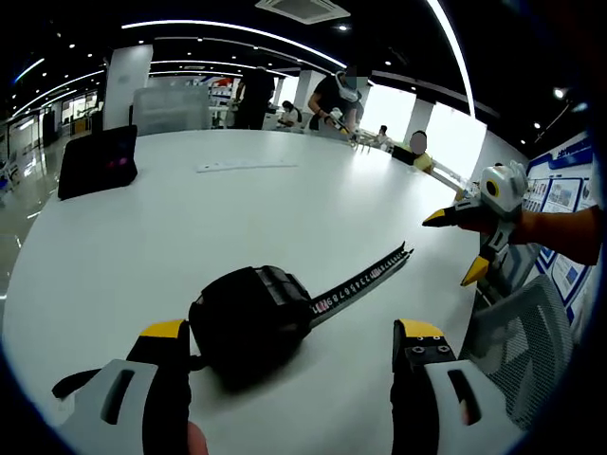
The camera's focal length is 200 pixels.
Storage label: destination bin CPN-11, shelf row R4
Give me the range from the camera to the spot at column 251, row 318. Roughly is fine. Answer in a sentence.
It's about 10 cm away.
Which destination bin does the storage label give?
CPN-11
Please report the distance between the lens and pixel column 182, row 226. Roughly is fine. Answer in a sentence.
The camera is 27 cm from pixel column 182, row 226.
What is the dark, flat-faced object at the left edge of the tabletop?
A black device with a screen
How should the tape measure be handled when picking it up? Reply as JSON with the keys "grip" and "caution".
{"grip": "hold the body firmly by its sides", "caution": "keep clear of the extended blade, which may bend or snap back"}
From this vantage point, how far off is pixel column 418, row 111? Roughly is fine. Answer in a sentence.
It's roughly 415 cm from the lens.
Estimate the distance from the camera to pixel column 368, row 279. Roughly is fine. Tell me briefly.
Approximately 25 cm.
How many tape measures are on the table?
One
